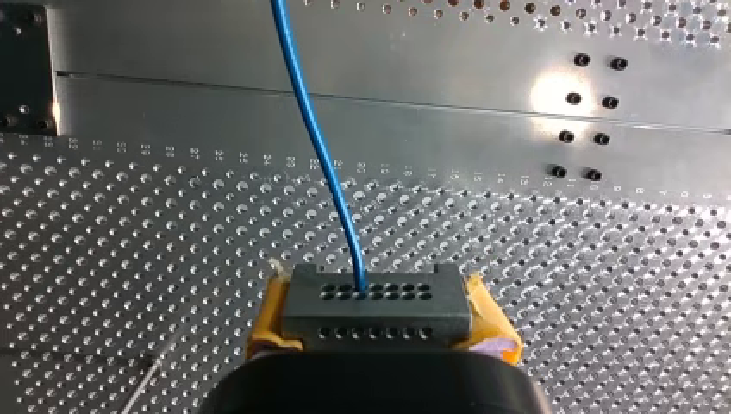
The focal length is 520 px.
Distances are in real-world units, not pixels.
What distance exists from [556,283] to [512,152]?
13.0cm

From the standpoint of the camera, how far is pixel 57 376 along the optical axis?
19.62 inches

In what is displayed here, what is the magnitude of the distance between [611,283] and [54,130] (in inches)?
19.55

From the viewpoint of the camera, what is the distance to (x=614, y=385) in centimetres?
50.8

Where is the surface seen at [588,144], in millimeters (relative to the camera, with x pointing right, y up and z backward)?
(184, 65, -434)

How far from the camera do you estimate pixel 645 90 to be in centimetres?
42.1

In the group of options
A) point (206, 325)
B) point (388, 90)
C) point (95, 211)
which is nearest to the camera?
point (388, 90)

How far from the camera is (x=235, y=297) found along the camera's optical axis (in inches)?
18.70

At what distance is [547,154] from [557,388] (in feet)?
0.768

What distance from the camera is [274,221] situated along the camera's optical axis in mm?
455

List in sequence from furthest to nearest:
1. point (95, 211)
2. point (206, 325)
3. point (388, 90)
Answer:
point (206, 325), point (95, 211), point (388, 90)

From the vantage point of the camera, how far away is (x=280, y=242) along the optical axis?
45.9cm

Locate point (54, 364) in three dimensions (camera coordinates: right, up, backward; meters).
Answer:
(-0.298, -0.136, -0.495)

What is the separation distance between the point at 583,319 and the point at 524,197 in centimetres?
13.6

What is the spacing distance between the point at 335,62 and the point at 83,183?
0.236m

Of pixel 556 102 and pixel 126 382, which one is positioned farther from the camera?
pixel 126 382

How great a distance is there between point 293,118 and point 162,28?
12.0 centimetres

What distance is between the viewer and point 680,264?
470 mm

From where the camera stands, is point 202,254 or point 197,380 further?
point 197,380

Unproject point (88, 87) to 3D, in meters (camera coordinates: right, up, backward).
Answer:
(-0.223, 0.108, -0.417)

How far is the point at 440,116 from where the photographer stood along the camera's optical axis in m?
0.426

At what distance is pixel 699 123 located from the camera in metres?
0.430
